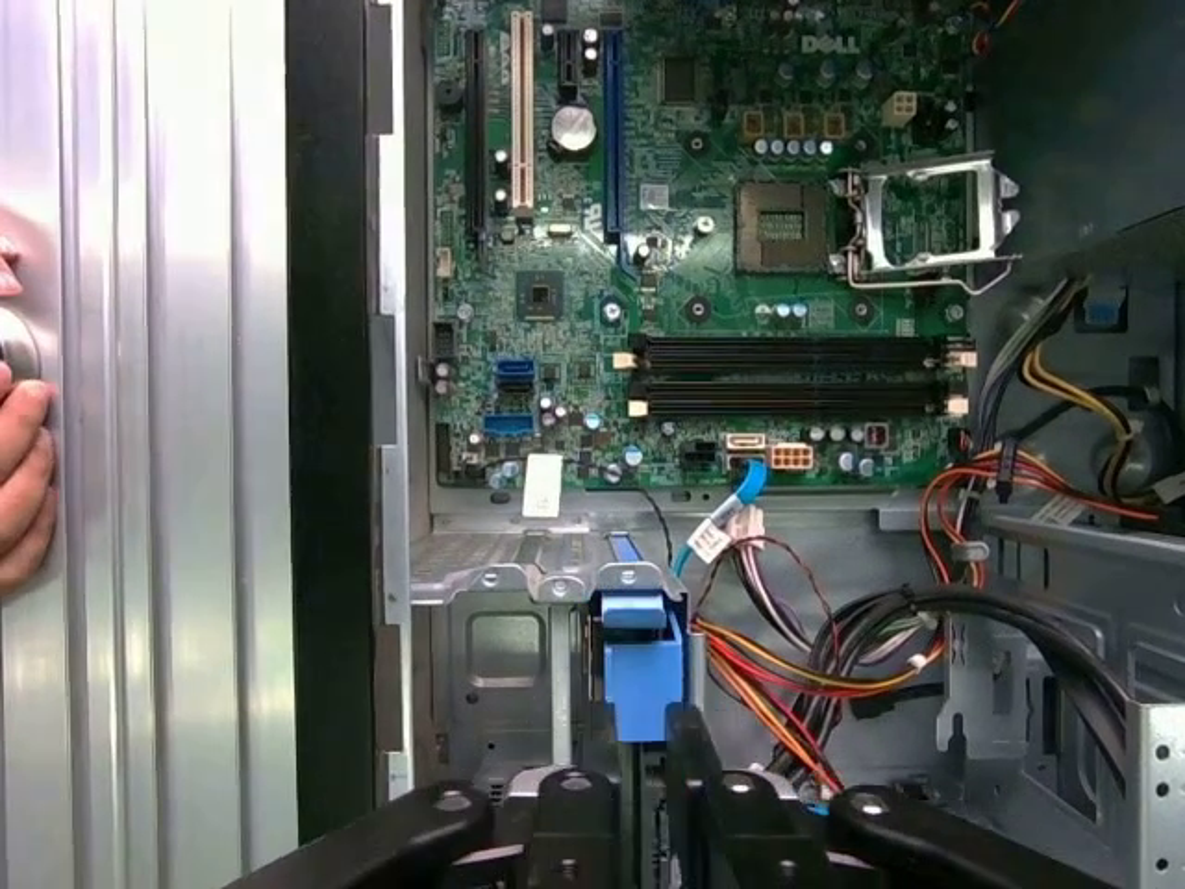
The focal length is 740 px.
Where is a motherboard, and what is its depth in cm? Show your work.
Position in the image: (660, 313)
Edge pixels: (434, 244), (961, 244)
Span in the image = 961 − 434 = 527 px
Physical span ≈ 24.0 cm
Distance = focal length × physical span ÷ span in the image = 740 × 24.0 ÷ 527 = 33.7 cm
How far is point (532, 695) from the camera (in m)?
0.350
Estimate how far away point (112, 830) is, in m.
0.345
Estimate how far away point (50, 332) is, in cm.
34.0
